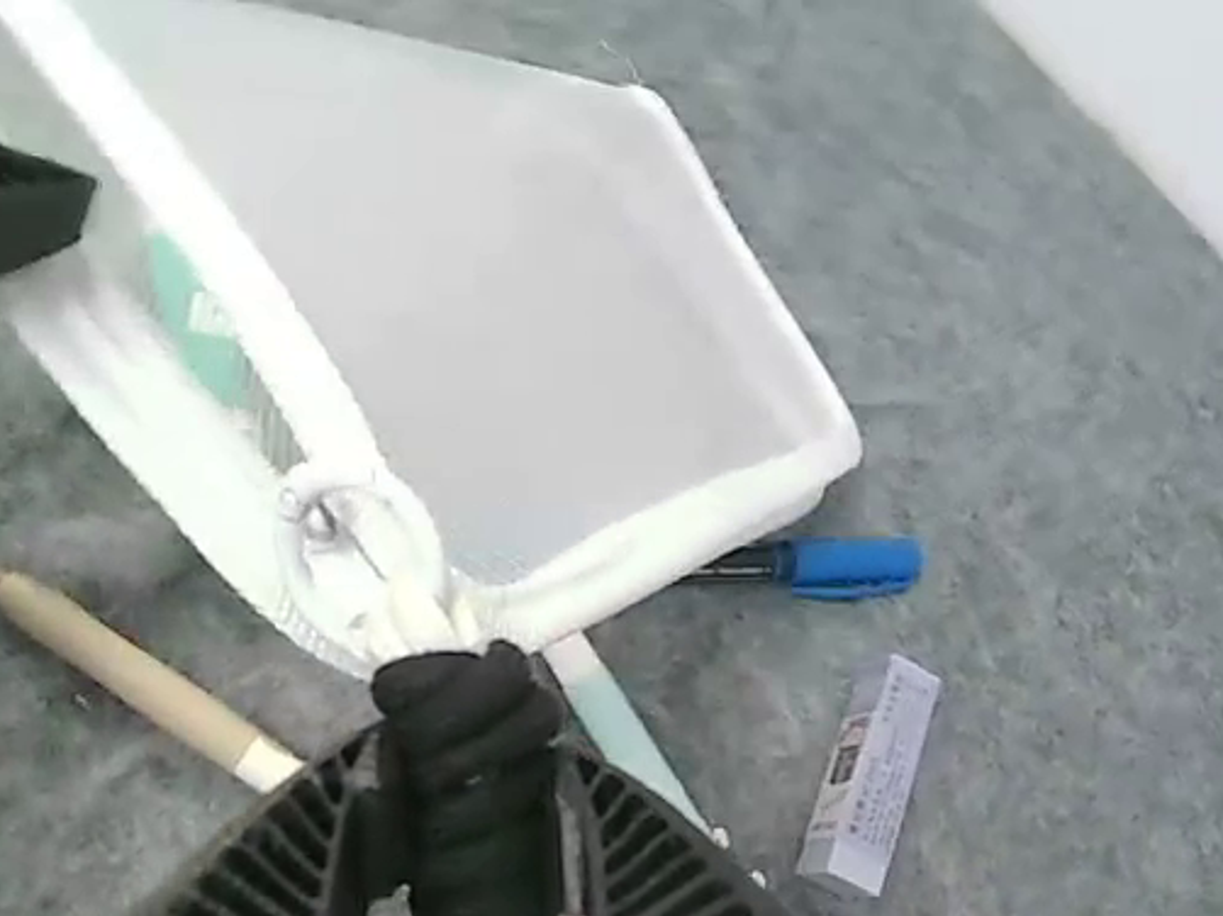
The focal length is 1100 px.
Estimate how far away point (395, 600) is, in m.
0.137
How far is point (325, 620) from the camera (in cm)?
14.2
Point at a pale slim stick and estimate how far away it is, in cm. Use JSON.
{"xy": [607, 707], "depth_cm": 26.8}
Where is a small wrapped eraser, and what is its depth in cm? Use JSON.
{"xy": [870, 775], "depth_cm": 28.2}
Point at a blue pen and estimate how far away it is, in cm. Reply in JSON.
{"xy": [834, 568], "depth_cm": 29.6}
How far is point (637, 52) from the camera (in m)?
0.353
